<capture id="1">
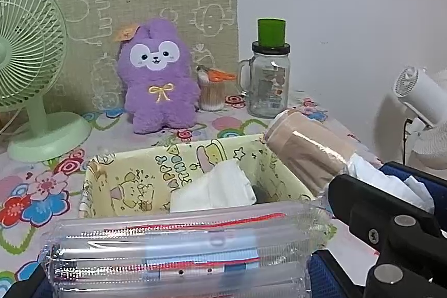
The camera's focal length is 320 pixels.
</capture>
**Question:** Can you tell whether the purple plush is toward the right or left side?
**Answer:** left

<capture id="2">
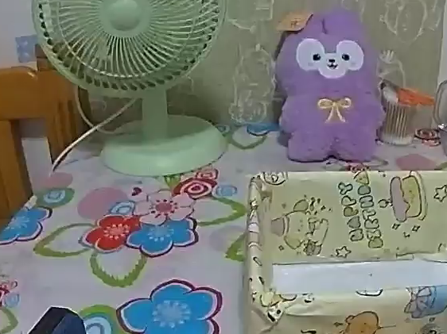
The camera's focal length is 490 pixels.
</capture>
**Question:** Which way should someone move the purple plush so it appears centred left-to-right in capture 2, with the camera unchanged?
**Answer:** left

